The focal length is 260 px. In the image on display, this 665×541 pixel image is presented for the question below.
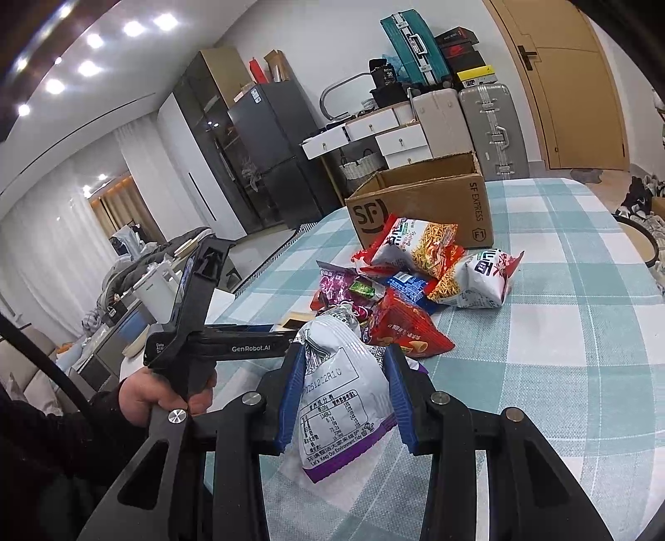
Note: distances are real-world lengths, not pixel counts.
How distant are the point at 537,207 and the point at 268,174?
2970 mm

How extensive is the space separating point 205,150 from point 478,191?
385.9 cm

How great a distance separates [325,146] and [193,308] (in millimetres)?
2432

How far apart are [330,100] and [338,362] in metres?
3.086

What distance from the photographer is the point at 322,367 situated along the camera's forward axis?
0.372 ft

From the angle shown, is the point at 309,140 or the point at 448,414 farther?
the point at 309,140

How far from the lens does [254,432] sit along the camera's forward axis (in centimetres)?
6.4

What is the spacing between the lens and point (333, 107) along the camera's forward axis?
7.765 ft

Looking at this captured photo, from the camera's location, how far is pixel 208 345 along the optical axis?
0.189m

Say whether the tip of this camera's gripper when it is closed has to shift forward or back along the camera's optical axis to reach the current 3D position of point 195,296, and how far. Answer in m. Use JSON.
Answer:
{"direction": "forward", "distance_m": 0.059}

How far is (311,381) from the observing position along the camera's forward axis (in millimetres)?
110

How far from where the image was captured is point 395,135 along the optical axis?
1.873m

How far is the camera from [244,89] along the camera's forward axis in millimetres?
2185

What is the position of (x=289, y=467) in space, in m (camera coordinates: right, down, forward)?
(-0.055, 0.181, 0.207)

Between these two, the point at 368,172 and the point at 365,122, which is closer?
the point at 365,122

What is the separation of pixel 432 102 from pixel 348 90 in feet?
3.837

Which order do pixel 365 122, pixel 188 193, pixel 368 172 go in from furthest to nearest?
pixel 188 193 > pixel 368 172 > pixel 365 122

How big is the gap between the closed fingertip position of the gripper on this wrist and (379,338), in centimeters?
10.4

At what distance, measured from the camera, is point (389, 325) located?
0.735ft

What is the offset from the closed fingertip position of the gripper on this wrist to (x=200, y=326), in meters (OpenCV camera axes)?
(-0.123, -0.003, 0.062)

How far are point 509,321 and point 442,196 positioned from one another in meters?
0.201

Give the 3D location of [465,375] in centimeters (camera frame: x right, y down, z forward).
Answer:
(11.6, 8.3, 21.4)

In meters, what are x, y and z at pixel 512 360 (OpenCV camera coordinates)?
(0.162, 0.070, 0.199)

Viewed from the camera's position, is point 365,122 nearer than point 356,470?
No

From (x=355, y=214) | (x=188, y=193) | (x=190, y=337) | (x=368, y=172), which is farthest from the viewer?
(x=188, y=193)

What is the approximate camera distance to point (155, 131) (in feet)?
9.098

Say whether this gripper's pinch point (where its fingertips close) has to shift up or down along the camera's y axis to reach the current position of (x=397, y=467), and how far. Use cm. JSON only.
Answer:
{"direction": "down", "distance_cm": 11.4}
